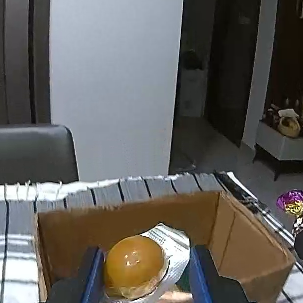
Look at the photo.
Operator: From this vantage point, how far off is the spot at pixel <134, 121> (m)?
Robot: 1.47 meters
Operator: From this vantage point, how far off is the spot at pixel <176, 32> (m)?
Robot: 1.34 meters
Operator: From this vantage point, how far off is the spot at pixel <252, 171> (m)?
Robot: 2.46 meters
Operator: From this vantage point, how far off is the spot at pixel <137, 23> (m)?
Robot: 1.28 meters
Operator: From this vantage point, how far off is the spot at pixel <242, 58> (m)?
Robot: 2.83 meters
